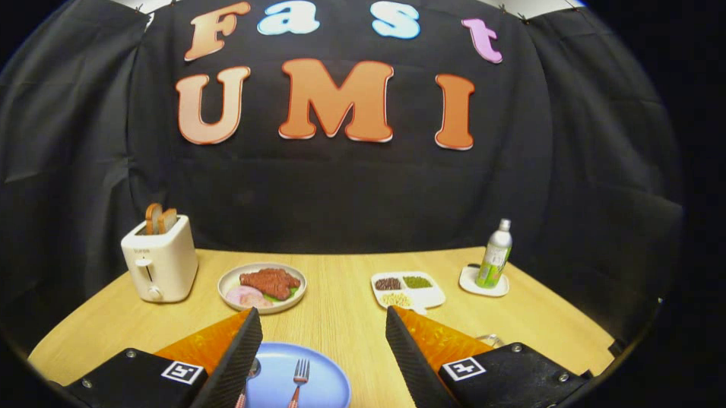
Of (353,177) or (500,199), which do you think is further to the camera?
(500,199)

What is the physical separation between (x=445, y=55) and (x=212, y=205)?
1059mm

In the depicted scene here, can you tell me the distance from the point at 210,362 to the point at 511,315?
56.7cm

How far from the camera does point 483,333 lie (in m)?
0.376

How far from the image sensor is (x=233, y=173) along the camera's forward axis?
2.423 feet

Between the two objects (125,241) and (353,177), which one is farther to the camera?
(353,177)

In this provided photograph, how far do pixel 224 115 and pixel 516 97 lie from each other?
1.131 meters

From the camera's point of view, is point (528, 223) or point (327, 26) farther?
point (528, 223)

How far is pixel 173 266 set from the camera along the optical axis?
376 millimetres

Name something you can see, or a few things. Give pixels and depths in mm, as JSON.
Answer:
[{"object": "counter", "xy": [347, 314], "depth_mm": 453}]

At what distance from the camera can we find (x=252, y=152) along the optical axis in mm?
729

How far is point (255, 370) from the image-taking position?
0.256 m

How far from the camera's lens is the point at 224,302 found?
0.434 metres

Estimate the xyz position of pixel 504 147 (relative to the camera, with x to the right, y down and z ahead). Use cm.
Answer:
(56.9, -25.3, 85.3)

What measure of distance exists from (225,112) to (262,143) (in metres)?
0.189

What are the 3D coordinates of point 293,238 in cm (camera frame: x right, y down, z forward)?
(-23.5, 13.7, 81.3)

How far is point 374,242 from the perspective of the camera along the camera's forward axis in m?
0.854

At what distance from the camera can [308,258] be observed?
0.708 metres
